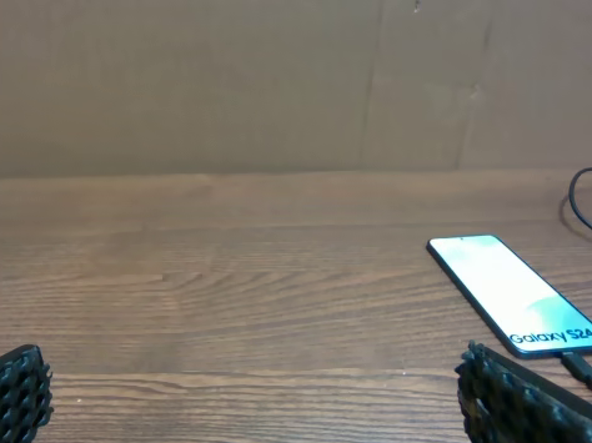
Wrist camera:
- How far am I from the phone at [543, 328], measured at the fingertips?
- 12.9 in
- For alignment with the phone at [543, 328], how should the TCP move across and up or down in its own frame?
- right: 9.3 in, then down: 5.5 in
